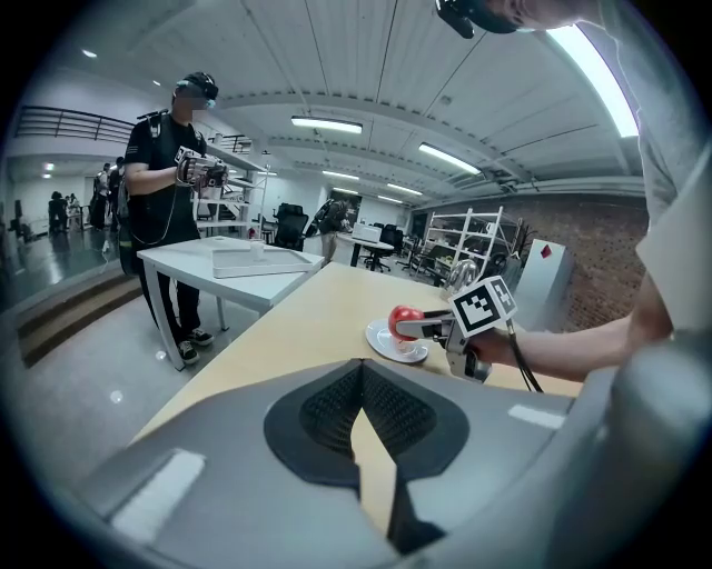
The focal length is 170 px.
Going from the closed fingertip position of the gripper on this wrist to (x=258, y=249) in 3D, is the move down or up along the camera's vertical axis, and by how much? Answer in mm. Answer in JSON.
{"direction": "up", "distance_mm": 173}

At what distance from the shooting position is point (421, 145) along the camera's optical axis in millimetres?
2184

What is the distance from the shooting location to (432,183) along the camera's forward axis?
4524mm

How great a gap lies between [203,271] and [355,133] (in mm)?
3878

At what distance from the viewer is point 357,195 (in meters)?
5.307

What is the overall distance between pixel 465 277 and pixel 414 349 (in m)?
0.500

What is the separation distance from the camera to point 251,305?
1.417 ft

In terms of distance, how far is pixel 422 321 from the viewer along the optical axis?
274mm

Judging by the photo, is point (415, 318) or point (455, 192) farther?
point (455, 192)

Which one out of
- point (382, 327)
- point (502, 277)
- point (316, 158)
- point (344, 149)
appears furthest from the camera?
point (316, 158)

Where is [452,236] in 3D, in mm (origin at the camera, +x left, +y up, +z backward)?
(-2632, 1242, -4349)

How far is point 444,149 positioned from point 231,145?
769.3 cm

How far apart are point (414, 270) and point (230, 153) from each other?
5204 mm

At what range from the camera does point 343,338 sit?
35.9 centimetres

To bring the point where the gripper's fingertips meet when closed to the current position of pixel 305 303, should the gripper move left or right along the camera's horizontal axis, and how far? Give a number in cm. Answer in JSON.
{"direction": "left", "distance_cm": 16.1}

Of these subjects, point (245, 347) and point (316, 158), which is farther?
point (316, 158)

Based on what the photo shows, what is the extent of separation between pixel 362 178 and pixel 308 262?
5.322 m

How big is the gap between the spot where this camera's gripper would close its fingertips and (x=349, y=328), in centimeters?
29.7

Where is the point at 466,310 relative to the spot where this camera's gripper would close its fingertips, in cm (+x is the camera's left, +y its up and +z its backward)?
(-14.6, 0.8, -10.7)

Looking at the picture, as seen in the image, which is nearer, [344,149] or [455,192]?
[344,149]

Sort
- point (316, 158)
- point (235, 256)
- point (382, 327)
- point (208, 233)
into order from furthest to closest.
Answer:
point (316, 158)
point (208, 233)
point (235, 256)
point (382, 327)

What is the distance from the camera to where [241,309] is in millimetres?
1418

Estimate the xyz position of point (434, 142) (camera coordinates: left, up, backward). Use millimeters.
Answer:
(-1393, 2563, -2461)

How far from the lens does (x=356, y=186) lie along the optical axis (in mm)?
5121

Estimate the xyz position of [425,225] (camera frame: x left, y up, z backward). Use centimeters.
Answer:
(-209.8, 174.7, -501.1)

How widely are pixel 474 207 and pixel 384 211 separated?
2796mm

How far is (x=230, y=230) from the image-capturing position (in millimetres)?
3681
